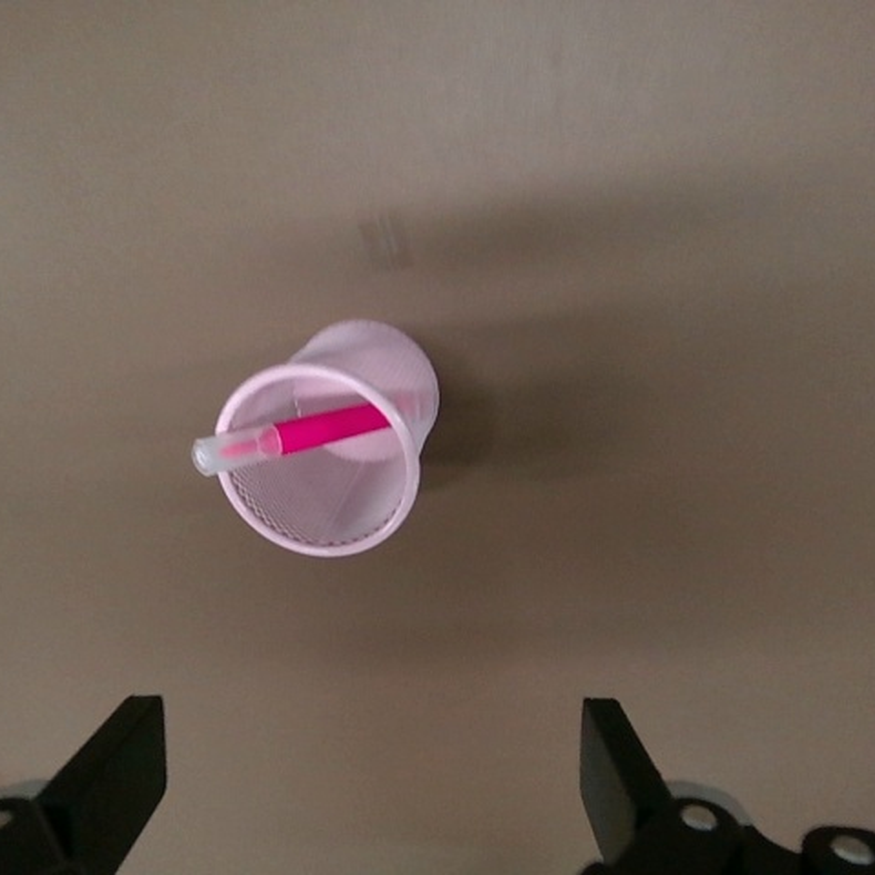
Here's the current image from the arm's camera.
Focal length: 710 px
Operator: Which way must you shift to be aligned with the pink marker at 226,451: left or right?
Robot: left
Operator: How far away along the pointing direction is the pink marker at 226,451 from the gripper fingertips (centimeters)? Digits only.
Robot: 12.8
